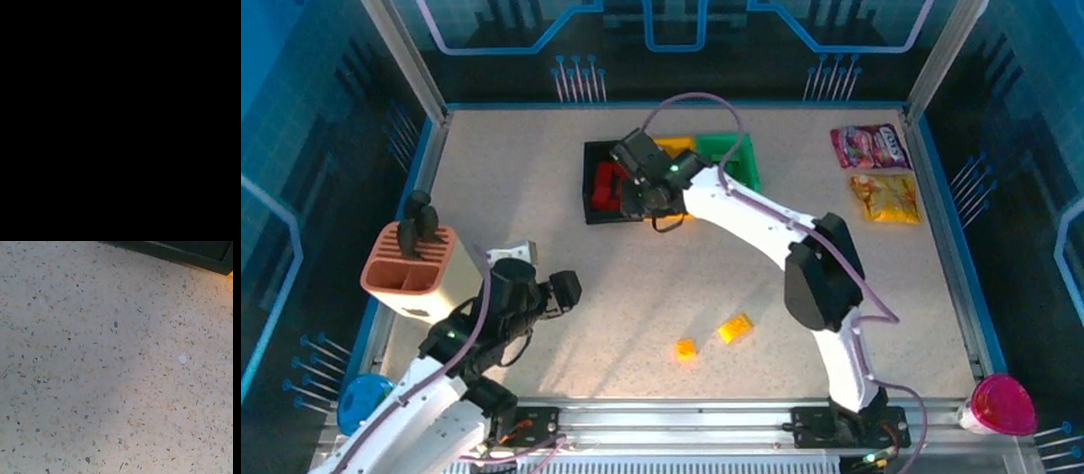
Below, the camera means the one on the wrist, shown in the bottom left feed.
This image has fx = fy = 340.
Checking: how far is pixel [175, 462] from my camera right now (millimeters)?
245 mm.
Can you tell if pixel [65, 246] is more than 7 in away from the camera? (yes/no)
Yes.
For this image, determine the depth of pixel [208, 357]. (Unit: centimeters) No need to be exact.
29 cm.
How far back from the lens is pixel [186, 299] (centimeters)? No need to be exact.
30 cm.
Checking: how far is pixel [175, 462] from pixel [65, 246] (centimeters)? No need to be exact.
19 cm.
